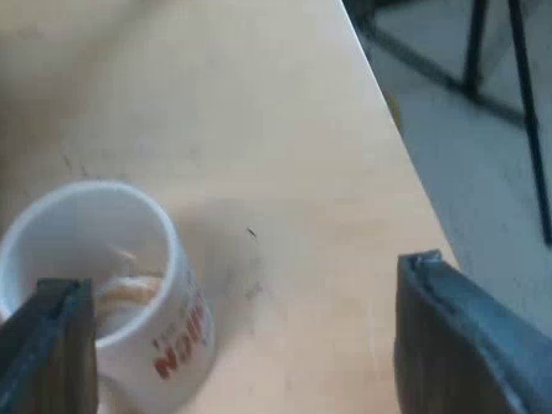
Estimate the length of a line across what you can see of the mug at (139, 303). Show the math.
Physical size ≈ 12.3 cm
Endpoints: (18, 218), (213, 356)
Apparent size = √((213 - 18)² + (356 - 218)²) = 239 px
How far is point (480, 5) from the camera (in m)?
1.316
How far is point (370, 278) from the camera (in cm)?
40.8
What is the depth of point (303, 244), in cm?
42.6
